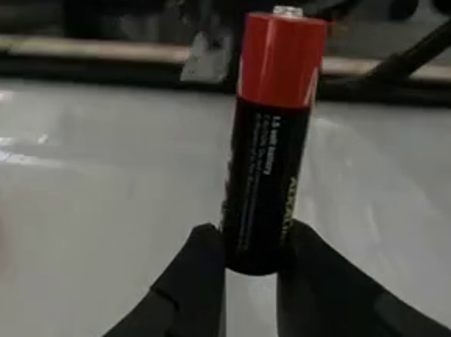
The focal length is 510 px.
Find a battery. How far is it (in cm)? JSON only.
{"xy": [283, 36], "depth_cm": 8.3}
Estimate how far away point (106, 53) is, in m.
0.68
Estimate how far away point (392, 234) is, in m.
0.37
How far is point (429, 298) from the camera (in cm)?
31.2
